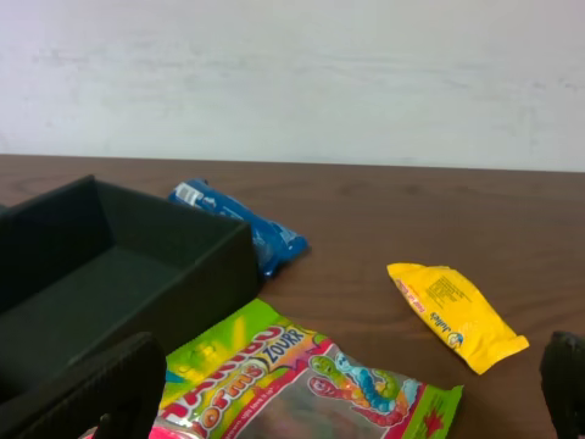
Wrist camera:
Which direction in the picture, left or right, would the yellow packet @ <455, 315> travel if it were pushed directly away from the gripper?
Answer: right
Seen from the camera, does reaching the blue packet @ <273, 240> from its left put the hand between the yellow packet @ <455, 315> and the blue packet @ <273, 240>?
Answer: no
